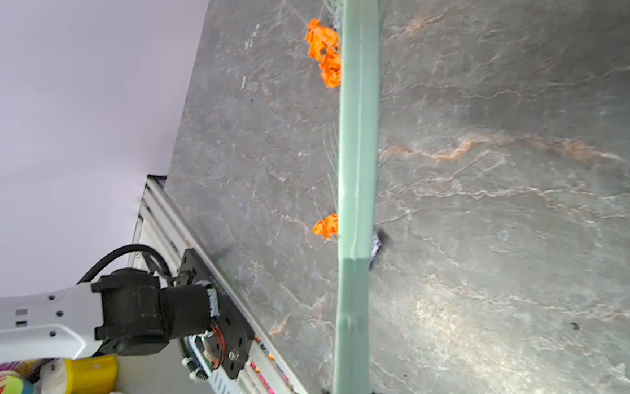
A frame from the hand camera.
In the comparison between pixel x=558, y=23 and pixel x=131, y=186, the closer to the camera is pixel x=558, y=23.
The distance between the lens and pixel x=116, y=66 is 65 centimetres.
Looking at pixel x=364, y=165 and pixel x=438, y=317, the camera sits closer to pixel x=364, y=165.
